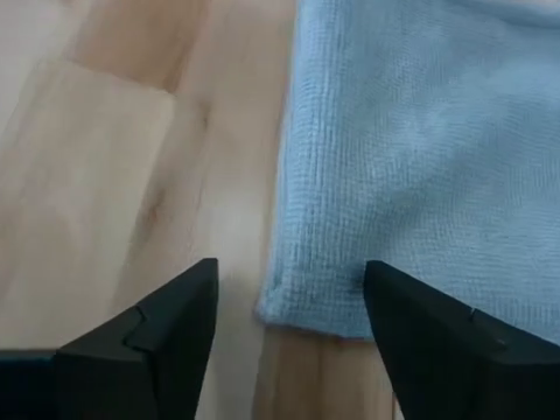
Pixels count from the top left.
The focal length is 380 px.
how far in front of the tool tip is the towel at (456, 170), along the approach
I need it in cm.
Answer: 3.7
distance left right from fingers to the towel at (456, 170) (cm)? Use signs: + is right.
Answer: 6.0
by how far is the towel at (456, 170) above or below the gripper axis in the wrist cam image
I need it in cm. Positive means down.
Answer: -2.3
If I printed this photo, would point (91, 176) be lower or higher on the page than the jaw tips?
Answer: higher
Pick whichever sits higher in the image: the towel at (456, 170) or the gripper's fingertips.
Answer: the towel at (456, 170)
